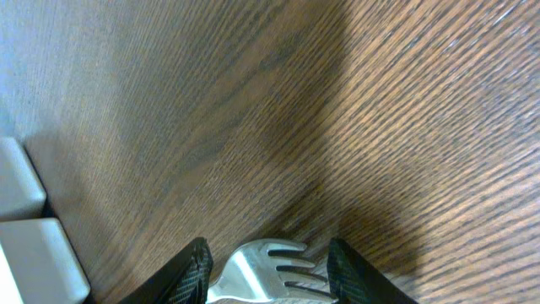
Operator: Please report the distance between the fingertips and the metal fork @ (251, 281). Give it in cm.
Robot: 2.4cm
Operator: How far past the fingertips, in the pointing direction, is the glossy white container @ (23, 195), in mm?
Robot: 137mm
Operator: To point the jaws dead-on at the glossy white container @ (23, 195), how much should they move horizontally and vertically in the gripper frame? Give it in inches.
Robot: left: 8.9in / down: 2.8in
